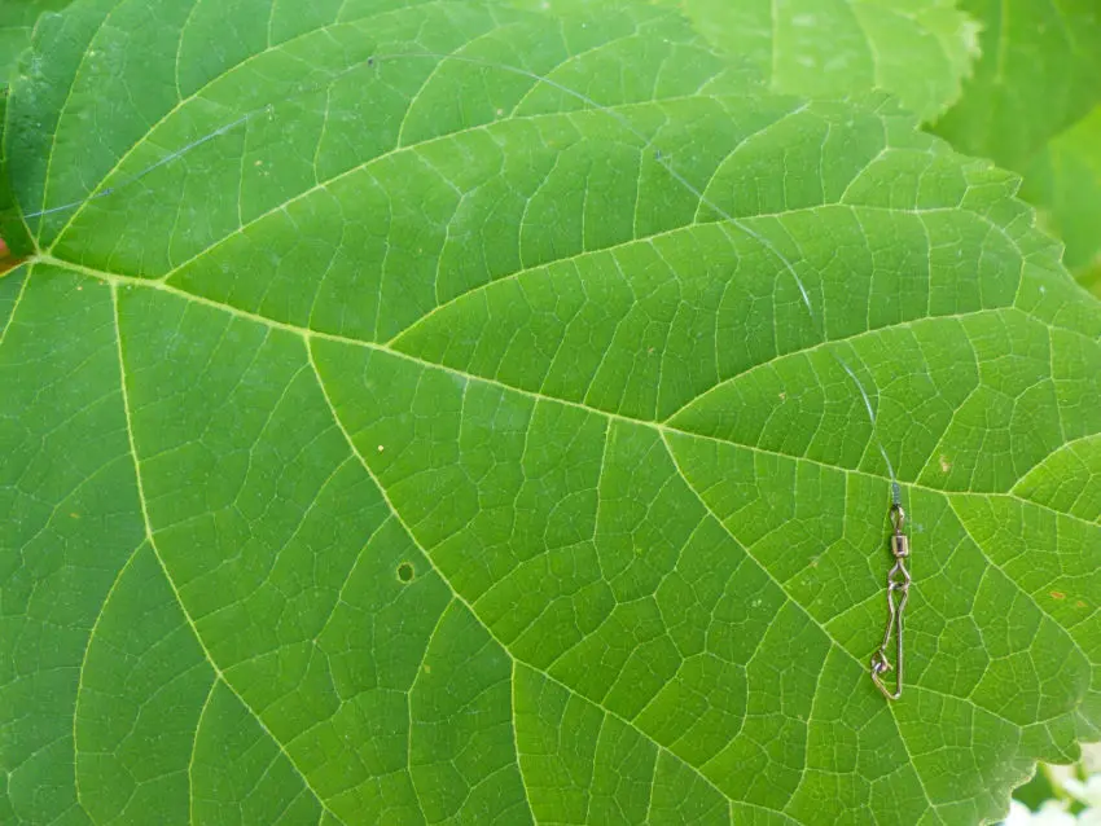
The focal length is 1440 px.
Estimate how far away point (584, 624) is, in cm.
22.9
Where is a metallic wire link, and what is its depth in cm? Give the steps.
Pixel: (893, 609)
Endpoints: (887, 697), (900, 505)
Span in the image = sqrt((900 - 887)^2 + (697 - 505)^2) = 192 px
Real span ≈ 3.1 cm
Depth = focal length * real span / span in the image = 1440 * 3.1 / 192 = 23.2 cm
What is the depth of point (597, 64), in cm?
24.9
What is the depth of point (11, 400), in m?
0.234
